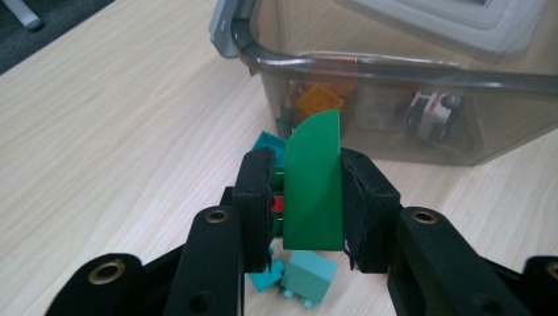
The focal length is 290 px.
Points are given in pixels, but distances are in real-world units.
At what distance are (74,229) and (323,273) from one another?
0.215 meters

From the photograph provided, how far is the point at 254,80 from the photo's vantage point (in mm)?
310

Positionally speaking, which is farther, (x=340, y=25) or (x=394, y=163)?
(x=340, y=25)

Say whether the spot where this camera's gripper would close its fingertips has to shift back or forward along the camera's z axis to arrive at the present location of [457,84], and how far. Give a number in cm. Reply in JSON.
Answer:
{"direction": "forward", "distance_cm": 2.7}

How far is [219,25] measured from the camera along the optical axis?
189mm

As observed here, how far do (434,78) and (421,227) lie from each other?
104mm

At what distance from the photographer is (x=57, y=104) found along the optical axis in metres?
0.307

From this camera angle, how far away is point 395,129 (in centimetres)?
20.6

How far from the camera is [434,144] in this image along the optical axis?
22.0 cm

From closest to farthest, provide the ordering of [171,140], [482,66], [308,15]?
[171,140]
[482,66]
[308,15]

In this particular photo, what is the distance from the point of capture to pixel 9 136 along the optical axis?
292 millimetres

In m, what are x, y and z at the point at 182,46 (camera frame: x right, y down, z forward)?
(-0.114, -0.132, 0.337)

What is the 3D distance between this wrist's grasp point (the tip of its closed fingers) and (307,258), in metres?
0.107

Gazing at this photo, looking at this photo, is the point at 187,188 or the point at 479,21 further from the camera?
the point at 479,21

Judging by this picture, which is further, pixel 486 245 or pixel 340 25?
pixel 340 25

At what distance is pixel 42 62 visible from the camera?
0.336m

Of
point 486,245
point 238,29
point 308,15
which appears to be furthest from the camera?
point 308,15

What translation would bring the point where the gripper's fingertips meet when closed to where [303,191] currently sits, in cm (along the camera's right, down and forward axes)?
(-0.1, 0.4, -1.7)

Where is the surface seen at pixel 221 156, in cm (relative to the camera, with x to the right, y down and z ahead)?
(-5.4, -0.2, 27.2)

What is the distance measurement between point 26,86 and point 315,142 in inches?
14.87

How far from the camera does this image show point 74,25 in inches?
50.92

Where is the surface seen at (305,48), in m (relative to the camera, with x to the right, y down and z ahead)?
(0.031, -0.126, 0.327)

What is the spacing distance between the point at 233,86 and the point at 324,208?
24.1 centimetres

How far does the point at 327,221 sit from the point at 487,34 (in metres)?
0.349

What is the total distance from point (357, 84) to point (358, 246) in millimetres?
95

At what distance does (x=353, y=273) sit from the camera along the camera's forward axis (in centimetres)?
22.3

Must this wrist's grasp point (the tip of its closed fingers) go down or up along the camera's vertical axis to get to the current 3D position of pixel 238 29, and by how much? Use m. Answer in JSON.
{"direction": "up", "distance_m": 0.080}
